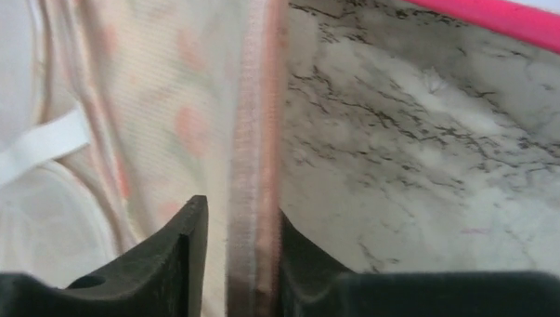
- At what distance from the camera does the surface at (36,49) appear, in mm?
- 231 mm
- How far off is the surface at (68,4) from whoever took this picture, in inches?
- 9 in
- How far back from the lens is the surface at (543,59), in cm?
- 16 cm
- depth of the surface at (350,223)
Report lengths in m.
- 0.19 m
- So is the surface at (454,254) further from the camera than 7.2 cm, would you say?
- yes
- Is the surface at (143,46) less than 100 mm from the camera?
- no
